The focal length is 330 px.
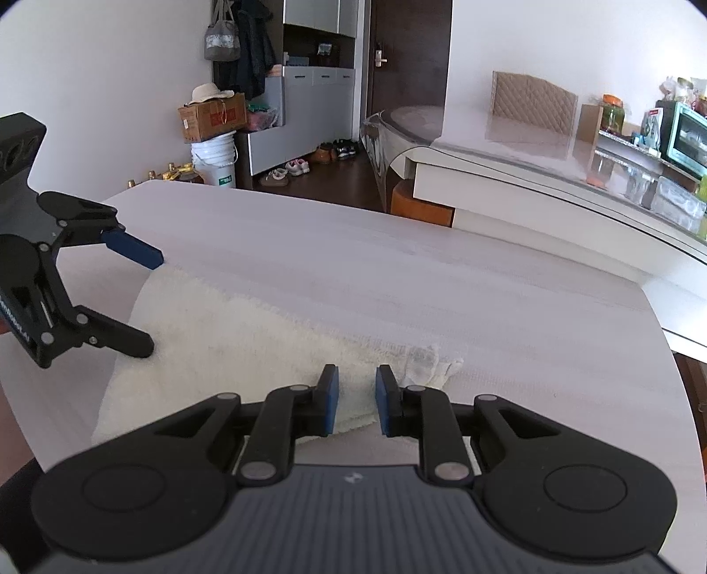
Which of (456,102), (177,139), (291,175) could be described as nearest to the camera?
(456,102)

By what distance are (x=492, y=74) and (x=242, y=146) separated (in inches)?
64.38

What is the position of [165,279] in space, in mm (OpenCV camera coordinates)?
(-152, -16, 233)

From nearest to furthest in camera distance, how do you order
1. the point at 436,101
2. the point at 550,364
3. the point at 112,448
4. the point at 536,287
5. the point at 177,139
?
the point at 112,448, the point at 550,364, the point at 536,287, the point at 177,139, the point at 436,101

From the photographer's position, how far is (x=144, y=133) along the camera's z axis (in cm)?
148.4

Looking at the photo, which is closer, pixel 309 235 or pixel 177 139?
pixel 309 235

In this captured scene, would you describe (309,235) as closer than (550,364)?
No

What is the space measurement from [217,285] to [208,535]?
0.236 meters

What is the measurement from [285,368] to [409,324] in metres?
0.097

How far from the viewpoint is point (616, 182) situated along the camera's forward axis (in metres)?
0.304

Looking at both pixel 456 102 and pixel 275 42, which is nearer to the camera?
pixel 456 102

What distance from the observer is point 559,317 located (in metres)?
0.232

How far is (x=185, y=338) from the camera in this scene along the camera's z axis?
0.617 feet

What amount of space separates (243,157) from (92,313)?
223.4cm

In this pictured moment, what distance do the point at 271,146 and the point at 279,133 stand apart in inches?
4.98

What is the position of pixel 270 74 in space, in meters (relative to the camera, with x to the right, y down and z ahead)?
(-0.620, -1.648, 1.949)

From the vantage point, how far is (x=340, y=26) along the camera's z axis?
2252mm

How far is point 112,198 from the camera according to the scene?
1.429 ft

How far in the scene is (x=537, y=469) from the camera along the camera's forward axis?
52mm

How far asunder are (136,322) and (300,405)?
0.582ft

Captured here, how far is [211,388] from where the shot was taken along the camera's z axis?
0.495 feet

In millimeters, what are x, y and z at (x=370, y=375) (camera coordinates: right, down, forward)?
(8, 38, 158)

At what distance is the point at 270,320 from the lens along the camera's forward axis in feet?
0.671
